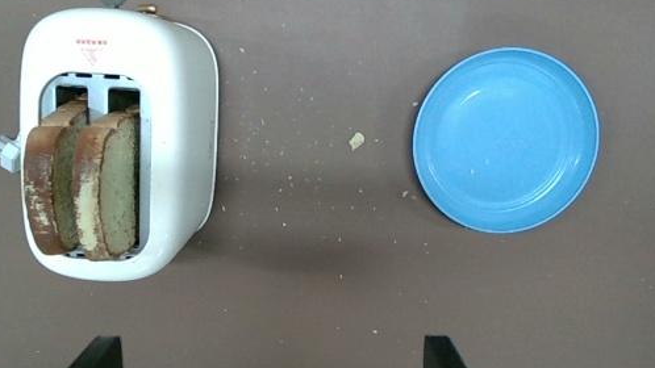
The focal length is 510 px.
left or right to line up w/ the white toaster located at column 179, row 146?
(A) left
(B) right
(A) left
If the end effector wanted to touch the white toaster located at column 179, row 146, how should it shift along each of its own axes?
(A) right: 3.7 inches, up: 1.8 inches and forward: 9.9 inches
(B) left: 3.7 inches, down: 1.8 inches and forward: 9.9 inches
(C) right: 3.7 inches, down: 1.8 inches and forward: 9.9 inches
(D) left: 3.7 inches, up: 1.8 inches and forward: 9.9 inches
(D) left: 3.7 inches, up: 1.8 inches and forward: 9.9 inches
